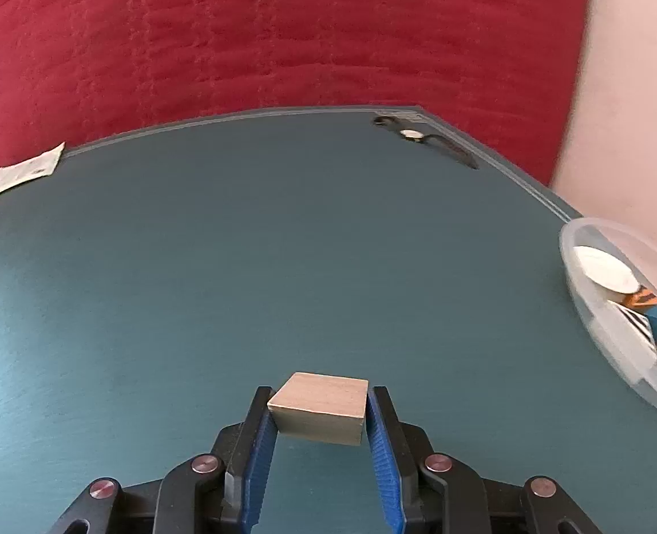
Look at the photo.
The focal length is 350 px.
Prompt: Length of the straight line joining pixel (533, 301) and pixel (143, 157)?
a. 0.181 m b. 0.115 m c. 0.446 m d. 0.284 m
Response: c.

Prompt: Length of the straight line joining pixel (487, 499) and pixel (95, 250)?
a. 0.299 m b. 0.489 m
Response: a.

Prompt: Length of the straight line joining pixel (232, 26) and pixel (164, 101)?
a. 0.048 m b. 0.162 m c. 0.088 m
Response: b.

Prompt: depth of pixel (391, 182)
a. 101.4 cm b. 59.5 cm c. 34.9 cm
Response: c.

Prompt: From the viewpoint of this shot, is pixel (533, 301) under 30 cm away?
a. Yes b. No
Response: a.

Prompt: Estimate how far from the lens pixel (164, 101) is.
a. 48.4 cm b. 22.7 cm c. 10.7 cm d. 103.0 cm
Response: a.

